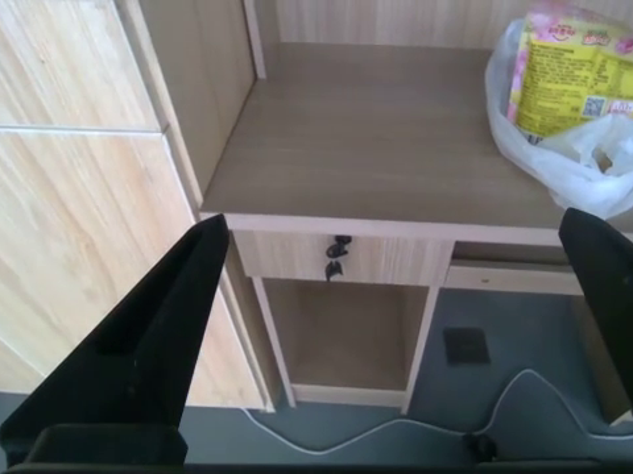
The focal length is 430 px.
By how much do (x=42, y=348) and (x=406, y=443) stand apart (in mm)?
678

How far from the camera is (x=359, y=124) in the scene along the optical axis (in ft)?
1.882

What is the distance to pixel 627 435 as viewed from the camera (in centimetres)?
84.5

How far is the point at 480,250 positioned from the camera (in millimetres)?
516

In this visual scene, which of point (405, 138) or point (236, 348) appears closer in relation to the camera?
point (405, 138)

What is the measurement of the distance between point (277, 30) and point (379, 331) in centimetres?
59.8

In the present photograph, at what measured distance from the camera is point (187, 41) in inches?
17.05

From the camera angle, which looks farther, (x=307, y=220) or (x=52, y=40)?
(x=307, y=220)

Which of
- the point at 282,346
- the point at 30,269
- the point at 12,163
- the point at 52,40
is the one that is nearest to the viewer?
the point at 52,40

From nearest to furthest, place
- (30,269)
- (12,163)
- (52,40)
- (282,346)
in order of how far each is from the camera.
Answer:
(52,40)
(12,163)
(30,269)
(282,346)

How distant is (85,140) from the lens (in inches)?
16.76

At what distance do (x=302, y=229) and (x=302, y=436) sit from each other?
0.578m

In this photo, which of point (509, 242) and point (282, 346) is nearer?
point (509, 242)

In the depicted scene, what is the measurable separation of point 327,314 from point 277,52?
20.60 inches

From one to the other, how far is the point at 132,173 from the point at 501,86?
48.8 centimetres

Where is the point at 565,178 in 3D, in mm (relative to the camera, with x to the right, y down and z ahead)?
(262, -62, 439)

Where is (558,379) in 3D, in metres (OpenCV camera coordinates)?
(0.537, 0.319, 0.918)

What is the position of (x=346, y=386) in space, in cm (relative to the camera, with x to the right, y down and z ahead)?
(5.8, 29.2, 83.9)

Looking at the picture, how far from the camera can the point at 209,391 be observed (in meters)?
0.812

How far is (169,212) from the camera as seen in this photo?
19.12 inches

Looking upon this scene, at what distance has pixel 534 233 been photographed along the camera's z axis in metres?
0.449

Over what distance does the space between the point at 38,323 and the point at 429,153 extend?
0.616 m

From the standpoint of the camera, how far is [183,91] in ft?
1.408
